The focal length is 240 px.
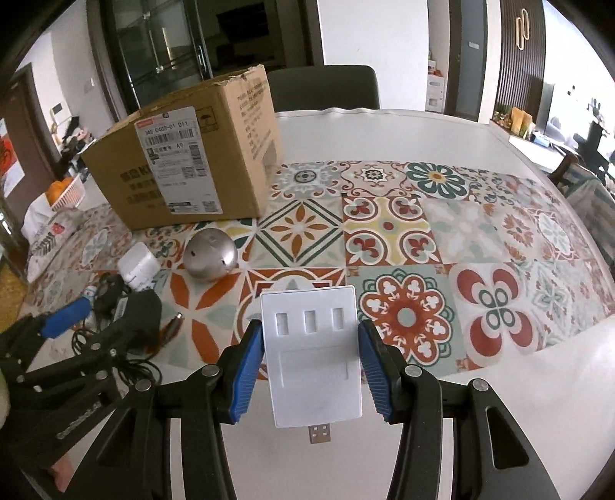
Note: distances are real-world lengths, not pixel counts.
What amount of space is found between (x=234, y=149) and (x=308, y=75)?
0.626 meters

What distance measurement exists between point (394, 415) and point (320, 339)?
5.6 cm

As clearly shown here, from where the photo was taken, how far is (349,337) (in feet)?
0.371

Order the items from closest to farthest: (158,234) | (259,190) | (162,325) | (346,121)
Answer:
(162,325) → (259,190) → (158,234) → (346,121)

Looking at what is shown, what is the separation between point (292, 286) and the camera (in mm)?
198

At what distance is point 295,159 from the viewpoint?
1.104ft

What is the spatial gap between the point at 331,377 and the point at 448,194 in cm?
26.4

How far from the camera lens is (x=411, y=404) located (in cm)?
6.2

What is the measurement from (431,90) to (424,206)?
349.5 cm

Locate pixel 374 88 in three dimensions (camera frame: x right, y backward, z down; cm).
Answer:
(19.3, -55.8, -53.8)

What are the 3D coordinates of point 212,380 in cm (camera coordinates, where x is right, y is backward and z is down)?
(-3.3, -6.9, 3.9)

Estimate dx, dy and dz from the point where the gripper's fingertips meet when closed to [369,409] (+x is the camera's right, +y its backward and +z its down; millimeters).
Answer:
(38, -3, 59)

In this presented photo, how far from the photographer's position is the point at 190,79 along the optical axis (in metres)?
1.050

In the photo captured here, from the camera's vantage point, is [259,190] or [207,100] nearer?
[207,100]

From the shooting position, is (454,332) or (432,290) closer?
(454,332)

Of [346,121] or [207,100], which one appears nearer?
[207,100]

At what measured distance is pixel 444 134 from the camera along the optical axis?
38.2 centimetres

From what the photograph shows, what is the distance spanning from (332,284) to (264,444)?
0.136m

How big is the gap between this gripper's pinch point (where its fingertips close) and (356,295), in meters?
0.067

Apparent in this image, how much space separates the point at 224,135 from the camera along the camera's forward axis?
0.564ft

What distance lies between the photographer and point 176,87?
3.557 feet

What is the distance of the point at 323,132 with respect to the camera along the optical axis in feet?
1.318

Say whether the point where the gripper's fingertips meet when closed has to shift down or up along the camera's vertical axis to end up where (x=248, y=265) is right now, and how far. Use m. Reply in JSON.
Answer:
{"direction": "up", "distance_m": 0.036}

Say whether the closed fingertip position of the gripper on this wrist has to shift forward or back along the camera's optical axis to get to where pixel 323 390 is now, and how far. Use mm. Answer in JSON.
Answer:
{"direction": "back", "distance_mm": 22}

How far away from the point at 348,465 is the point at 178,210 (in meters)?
0.298

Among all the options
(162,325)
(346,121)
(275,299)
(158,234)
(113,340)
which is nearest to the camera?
(275,299)

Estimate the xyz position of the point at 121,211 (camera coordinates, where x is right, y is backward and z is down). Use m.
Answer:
(-0.266, -0.249, -0.075)
